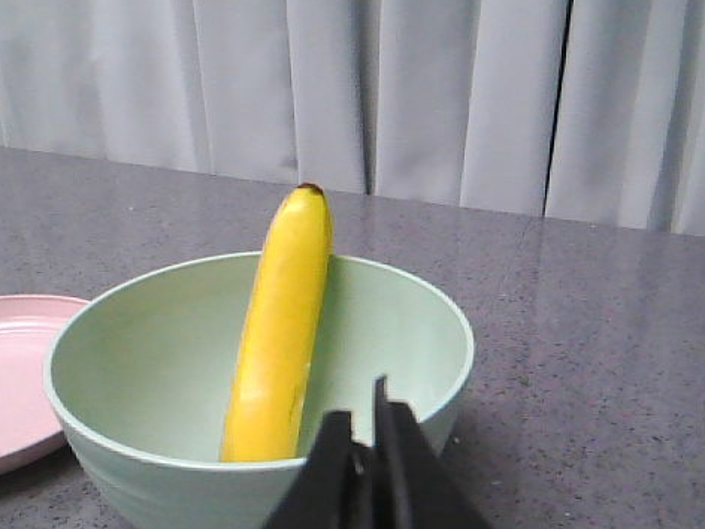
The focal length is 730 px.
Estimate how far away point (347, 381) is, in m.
0.438
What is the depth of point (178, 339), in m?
0.426
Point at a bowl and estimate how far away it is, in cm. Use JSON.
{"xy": [139, 368], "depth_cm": 40.5}
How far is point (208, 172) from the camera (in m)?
0.908
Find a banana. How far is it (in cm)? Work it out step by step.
Pixel: (262, 425)
Edge pixels: (245, 318), (315, 331)
Span in pixels = sqrt((315 - 245)^2 + (331 - 318)^2) = 71 px
True span ≈ 3.9 cm
Distance from the camera = focal length * true span / span in pixels = 730 * 3.9 / 71 = 40.1 cm
